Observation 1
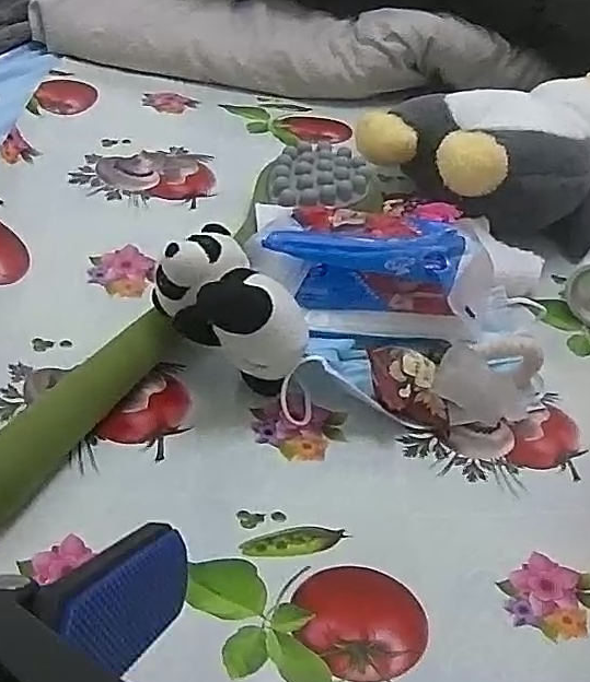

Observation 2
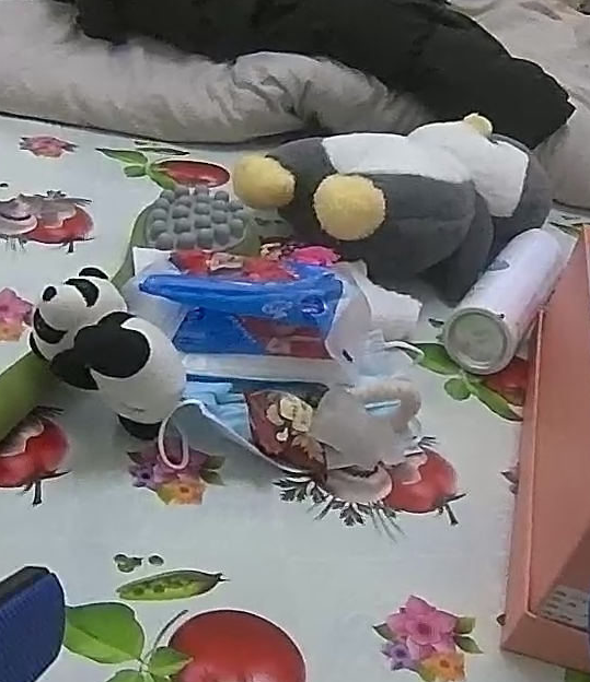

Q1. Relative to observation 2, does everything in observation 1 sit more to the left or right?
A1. right

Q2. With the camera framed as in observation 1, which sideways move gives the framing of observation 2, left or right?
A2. right

